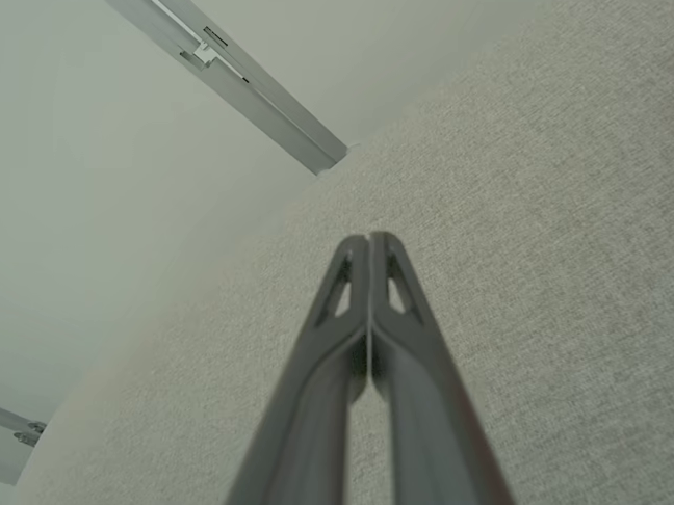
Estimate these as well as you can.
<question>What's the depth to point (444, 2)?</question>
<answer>I'd say 25.2 inches.</answer>
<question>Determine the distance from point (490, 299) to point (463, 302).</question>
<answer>It comes to 0.6 inches.</answer>
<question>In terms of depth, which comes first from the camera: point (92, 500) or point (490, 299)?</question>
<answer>Going with point (490, 299).</answer>
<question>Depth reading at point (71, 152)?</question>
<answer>It's roughly 31.5 inches from the lens.</answer>
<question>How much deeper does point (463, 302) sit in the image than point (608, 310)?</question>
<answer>Point (463, 302) sits 2.1 inches further back.</answer>
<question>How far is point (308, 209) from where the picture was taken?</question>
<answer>It's 17.2 inches away.</answer>
